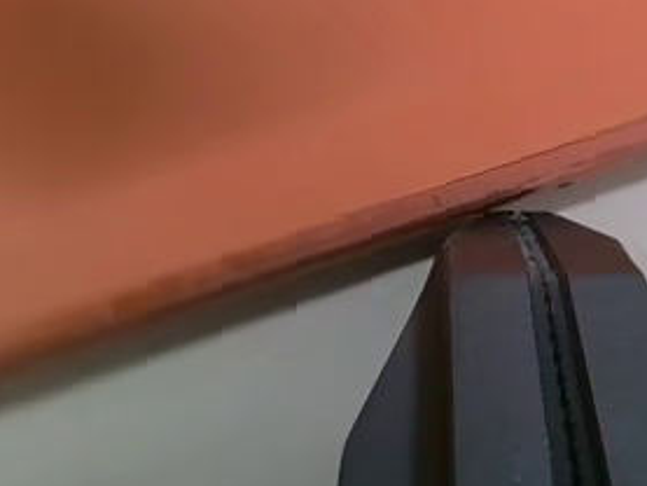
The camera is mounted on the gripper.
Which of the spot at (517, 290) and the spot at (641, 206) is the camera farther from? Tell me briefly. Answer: Looks like the spot at (641, 206).
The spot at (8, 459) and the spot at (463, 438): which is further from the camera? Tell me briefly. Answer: The spot at (8, 459) is the more distant one.
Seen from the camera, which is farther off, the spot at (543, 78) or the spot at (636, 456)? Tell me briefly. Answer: That would be the spot at (543, 78).
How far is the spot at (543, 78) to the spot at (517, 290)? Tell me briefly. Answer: I'd say 3.2 cm.
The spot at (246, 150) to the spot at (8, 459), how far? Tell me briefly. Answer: 3.5 cm
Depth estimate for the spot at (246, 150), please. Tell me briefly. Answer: That's 8.7 cm.
